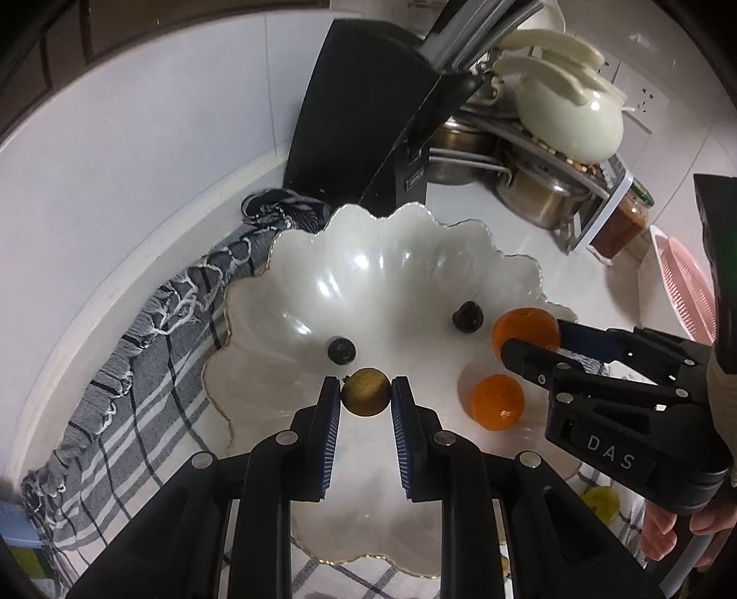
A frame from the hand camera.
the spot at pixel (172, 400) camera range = 20.2cm
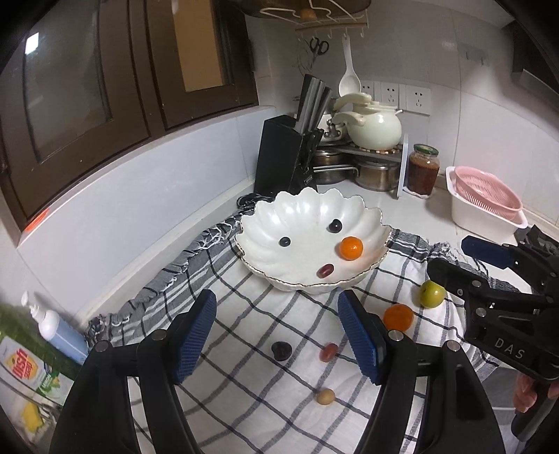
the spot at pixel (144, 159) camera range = 34.0cm
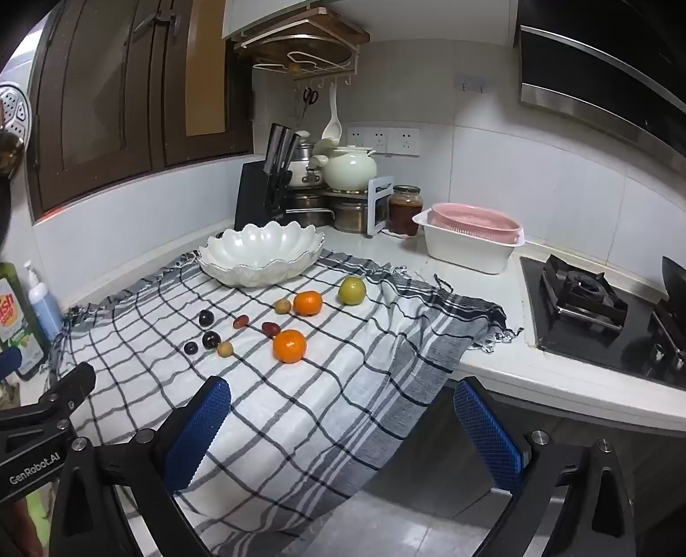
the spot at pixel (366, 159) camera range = 71.8cm
